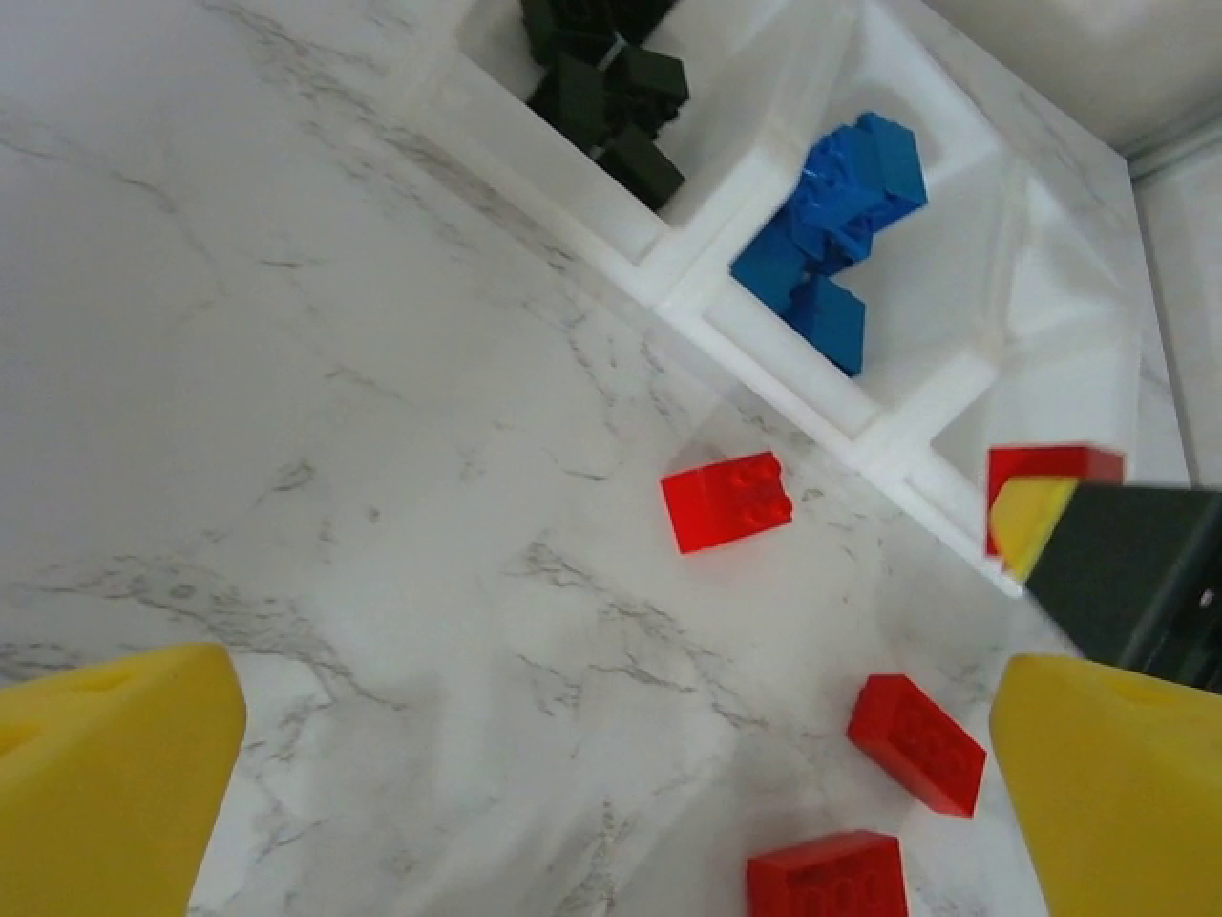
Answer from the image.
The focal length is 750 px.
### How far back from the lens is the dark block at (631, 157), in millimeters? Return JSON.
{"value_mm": 290}

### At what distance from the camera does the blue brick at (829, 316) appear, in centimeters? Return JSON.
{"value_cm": 33.2}

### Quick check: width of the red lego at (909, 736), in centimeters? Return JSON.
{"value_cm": 3.5}

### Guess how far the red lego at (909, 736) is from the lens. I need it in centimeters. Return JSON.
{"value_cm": 31.1}

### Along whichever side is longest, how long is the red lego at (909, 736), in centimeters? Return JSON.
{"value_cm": 6.6}

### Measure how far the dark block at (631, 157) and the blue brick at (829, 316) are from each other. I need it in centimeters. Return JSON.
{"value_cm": 11.2}

